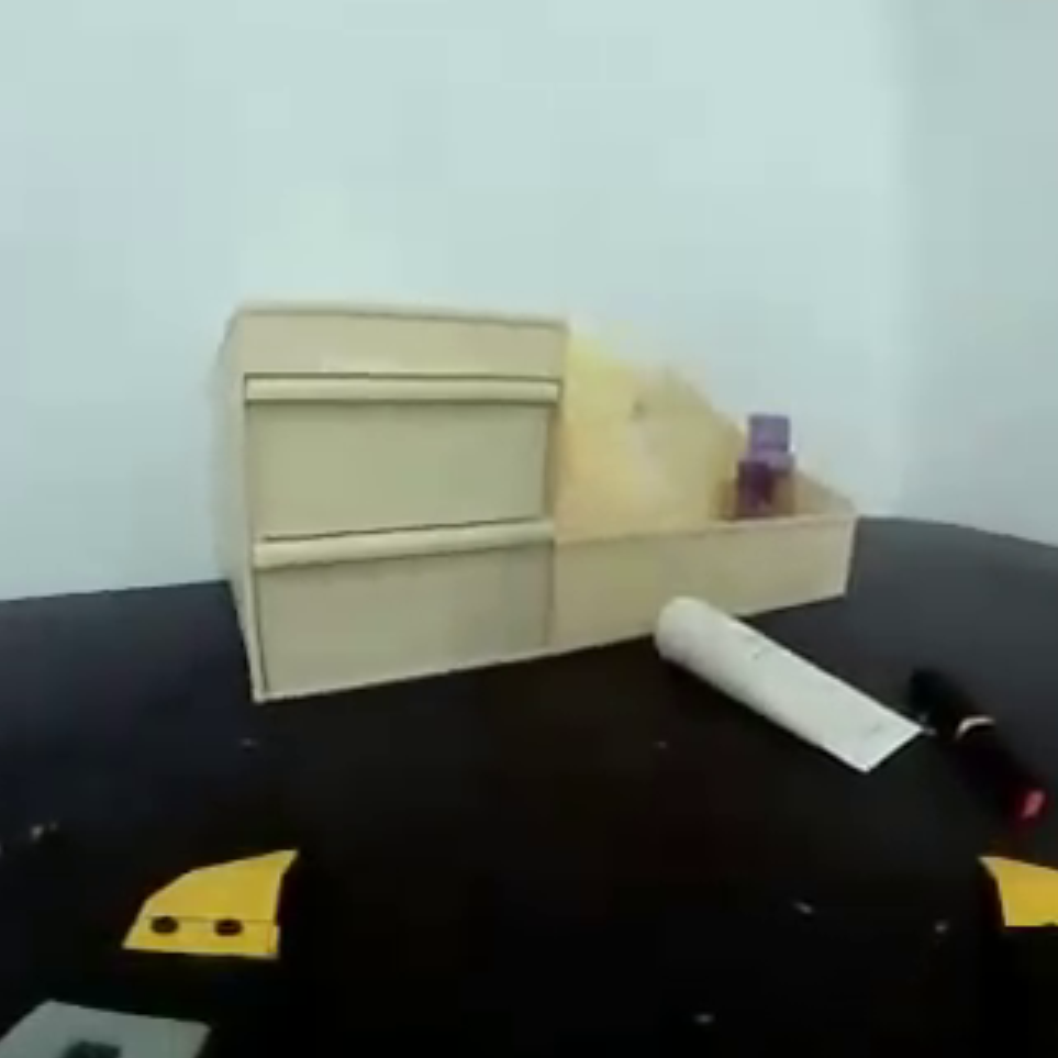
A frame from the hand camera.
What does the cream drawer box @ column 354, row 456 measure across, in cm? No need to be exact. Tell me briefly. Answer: The width across the cream drawer box @ column 354, row 456 works out to 6 cm.
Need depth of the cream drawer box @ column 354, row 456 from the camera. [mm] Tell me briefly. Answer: The camera is separated from the cream drawer box @ column 354, row 456 by 243 mm.
